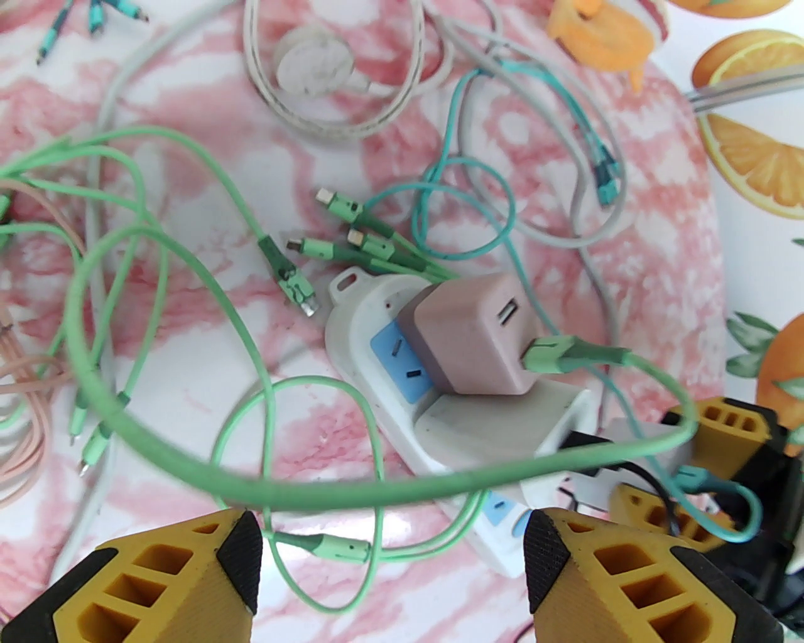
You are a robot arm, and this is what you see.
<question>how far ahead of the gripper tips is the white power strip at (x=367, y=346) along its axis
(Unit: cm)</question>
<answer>8.2 centimeters</answer>
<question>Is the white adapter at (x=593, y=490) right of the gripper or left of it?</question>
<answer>Right</answer>
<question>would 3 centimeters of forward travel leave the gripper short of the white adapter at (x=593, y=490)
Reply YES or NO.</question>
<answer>YES</answer>
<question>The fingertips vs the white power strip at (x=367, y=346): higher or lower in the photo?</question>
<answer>Lower</answer>
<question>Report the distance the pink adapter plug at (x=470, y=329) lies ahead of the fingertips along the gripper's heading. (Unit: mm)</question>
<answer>58 millimeters</answer>
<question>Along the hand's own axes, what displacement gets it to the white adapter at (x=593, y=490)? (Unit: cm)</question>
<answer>Right: 10.5 centimeters; down: 6.8 centimeters; forward: 5.4 centimeters</answer>
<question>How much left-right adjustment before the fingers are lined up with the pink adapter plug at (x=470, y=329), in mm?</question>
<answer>Right: 34 millimeters</answer>
